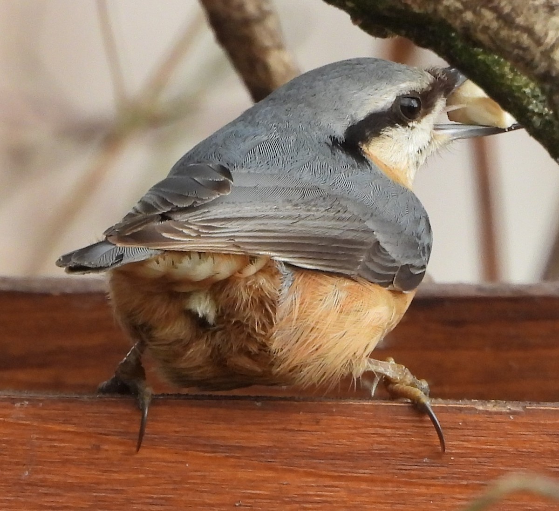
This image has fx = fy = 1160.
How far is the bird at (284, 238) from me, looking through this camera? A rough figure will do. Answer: 219 millimeters.
